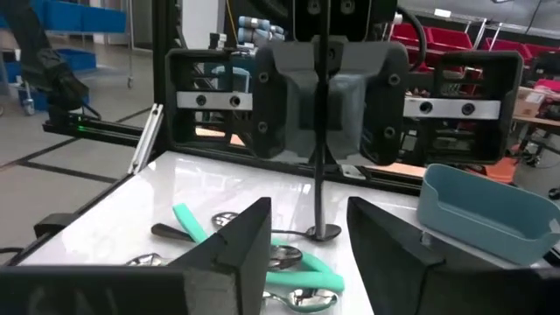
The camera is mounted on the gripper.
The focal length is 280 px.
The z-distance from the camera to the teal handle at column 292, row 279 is 12.7 inches.
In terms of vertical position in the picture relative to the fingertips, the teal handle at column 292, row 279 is further down.
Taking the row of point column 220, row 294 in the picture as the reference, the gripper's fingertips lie above it.
